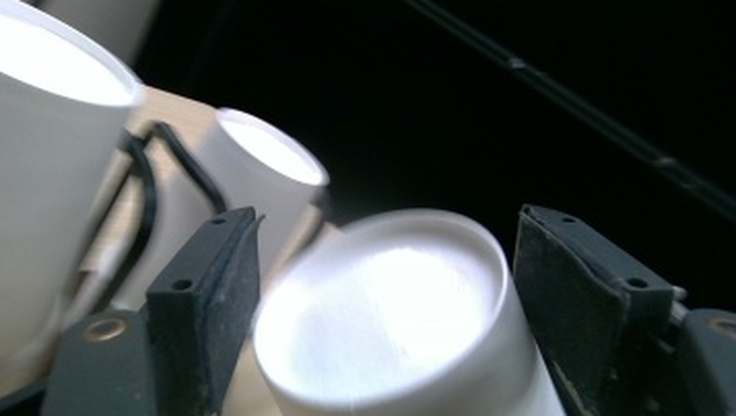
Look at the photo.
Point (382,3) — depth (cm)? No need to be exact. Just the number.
125
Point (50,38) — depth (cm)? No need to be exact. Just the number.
12
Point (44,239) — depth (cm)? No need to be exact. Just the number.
11
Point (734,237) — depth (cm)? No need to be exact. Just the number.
99
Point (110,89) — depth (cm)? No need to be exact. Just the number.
12
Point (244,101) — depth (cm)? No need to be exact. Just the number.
144
